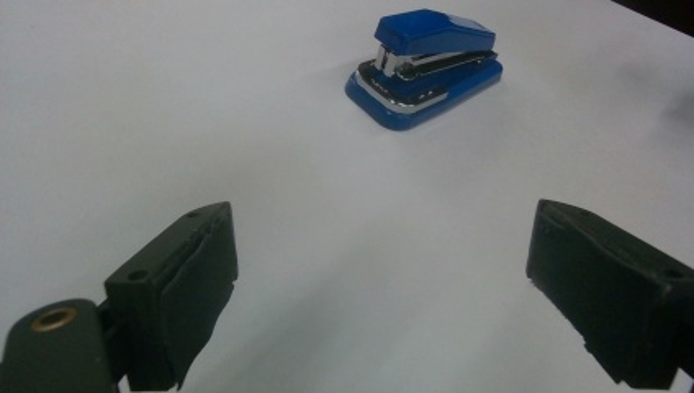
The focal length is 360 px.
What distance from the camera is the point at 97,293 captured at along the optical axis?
137 millimetres

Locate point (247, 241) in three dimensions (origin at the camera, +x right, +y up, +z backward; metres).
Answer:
(-0.046, -0.021, -0.164)

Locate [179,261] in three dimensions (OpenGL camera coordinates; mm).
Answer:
(-32, -12, -68)

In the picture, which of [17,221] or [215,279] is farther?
[17,221]

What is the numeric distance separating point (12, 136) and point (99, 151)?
0.041 meters

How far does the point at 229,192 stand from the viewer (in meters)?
0.178

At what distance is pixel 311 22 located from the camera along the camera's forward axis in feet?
0.972

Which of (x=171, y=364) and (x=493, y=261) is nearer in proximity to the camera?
(x=171, y=364)

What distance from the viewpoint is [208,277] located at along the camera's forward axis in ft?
0.256

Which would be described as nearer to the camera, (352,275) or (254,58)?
(352,275)

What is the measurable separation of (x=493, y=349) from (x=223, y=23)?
279mm

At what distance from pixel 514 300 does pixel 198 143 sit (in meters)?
0.181

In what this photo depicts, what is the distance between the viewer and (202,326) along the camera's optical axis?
0.246ft

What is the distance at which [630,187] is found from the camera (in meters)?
0.236

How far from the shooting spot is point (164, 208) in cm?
16.6

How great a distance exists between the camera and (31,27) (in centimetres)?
22.8

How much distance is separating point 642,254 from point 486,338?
0.329 ft
